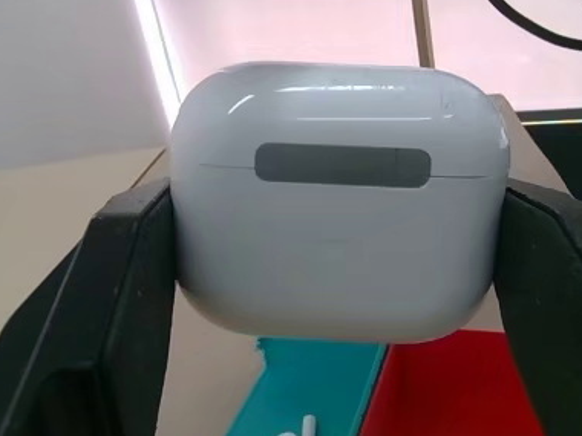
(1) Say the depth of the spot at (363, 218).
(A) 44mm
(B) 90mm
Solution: B
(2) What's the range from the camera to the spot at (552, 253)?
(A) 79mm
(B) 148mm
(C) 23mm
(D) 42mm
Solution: A
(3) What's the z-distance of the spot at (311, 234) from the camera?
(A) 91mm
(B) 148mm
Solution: A
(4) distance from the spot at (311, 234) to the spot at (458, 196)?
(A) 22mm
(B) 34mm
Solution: A
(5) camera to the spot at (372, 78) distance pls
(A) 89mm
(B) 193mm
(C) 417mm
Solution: A
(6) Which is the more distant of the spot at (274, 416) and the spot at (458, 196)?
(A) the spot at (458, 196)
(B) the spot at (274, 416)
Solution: B
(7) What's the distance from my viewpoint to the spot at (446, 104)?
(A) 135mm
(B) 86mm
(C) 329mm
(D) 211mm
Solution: B
